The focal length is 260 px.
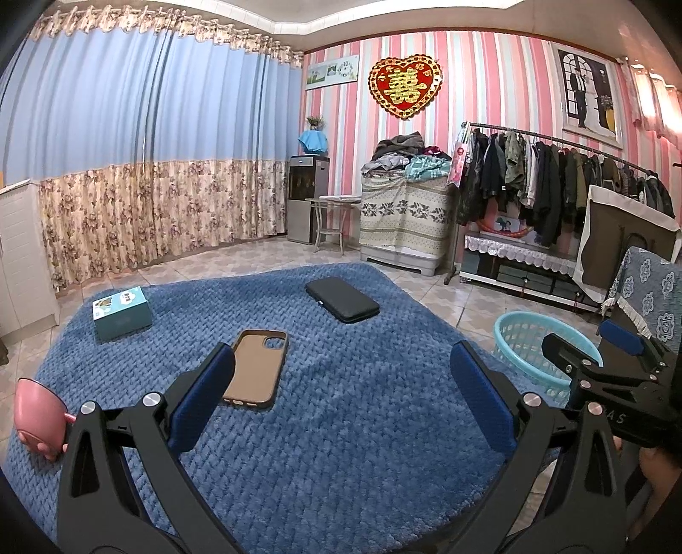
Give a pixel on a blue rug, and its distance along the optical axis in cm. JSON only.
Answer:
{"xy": [320, 384], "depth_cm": 29.2}

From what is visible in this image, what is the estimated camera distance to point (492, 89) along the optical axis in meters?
1.758

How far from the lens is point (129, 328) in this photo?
0.329m

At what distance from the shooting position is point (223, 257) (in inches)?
93.79

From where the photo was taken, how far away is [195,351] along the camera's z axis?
0.322m

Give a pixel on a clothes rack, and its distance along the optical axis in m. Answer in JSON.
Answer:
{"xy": [554, 179], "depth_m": 1.368}

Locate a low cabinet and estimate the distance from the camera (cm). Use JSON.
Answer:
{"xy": [520, 264], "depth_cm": 177.9}

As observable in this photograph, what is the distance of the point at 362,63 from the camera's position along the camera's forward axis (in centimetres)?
237.3

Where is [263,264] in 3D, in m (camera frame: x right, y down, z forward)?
(-0.675, -0.056, 2.227)

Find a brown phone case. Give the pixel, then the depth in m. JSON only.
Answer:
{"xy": [256, 369], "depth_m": 0.301}

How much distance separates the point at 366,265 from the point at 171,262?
2235 millimetres

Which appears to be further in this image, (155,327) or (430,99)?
(430,99)

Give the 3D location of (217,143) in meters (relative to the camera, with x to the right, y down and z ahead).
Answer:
(-1.256, -1.299, 2.238)

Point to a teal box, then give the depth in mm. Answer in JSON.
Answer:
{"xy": [122, 313], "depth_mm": 315}

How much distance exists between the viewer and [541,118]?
1.586 meters

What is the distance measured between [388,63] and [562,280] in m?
2.780

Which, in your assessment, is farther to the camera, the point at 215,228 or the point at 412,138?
the point at 215,228

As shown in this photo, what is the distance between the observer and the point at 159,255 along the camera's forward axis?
2.056 metres

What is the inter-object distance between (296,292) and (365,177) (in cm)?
197.9

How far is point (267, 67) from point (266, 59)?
4.72 inches

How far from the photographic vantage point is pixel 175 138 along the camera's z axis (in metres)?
1.856

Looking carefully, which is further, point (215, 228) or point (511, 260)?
point (215, 228)

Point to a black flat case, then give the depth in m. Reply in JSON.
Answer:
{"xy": [342, 299], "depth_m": 0.485}
